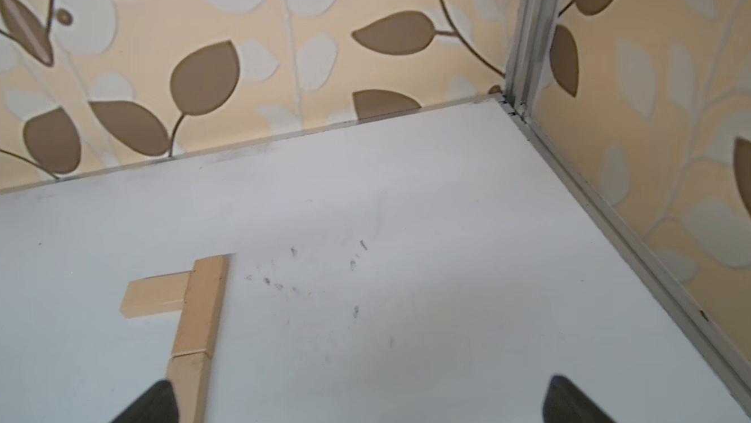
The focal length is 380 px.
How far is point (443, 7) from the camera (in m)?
0.485
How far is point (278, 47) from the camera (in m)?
0.485
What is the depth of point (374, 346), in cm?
31.4
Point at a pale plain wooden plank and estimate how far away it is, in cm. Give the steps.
Position in the image: (157, 294)
Opposite edges: (122, 300), (186, 290)
Size in pixels = sqrt((186 - 122)^2 + (300 - 290)^2) = 65 px
True size ≈ 6.0 cm
Depth = focal length * true size / size in pixels = 380 * 6.0 / 65 = 35.1 cm
